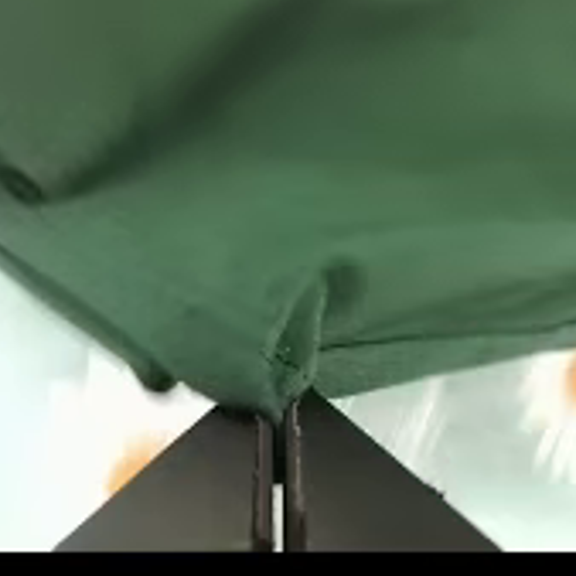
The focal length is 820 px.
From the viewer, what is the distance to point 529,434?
0.53 m

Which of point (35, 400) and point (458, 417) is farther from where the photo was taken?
point (458, 417)

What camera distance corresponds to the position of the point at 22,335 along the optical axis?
0.34m

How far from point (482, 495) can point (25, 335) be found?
0.30 metres

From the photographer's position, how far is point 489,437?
510 mm

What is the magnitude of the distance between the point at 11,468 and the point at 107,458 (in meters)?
0.04

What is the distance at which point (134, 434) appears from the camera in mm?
380

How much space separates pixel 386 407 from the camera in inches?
18.19

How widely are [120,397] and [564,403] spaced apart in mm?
312

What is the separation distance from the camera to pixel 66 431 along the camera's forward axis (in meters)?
0.36

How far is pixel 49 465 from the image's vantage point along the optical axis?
36.0 cm

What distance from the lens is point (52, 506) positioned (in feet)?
1.20

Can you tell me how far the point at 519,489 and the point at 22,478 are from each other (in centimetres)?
32.0

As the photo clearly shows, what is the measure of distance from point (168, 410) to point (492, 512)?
240 millimetres

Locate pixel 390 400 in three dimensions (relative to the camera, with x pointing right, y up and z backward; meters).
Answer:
(0.058, -0.063, -0.463)

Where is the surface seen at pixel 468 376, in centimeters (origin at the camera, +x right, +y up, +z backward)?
(10.9, -5.3, -49.4)

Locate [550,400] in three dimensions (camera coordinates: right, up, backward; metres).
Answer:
(0.172, -0.074, -0.537)

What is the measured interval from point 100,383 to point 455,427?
0.742ft

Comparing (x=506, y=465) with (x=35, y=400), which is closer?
(x=35, y=400)

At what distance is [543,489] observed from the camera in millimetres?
540
